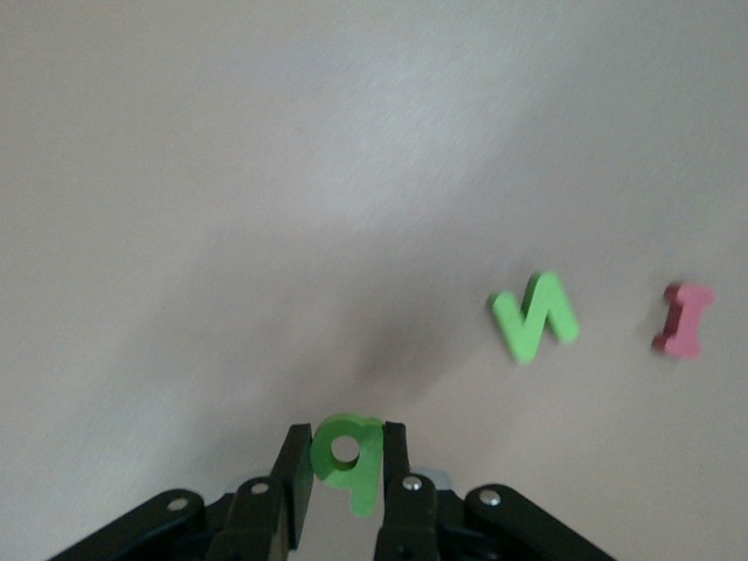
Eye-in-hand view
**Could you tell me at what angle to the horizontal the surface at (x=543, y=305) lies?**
6°

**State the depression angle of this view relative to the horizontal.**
84°

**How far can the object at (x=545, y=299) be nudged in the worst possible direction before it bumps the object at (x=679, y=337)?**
3.6 cm

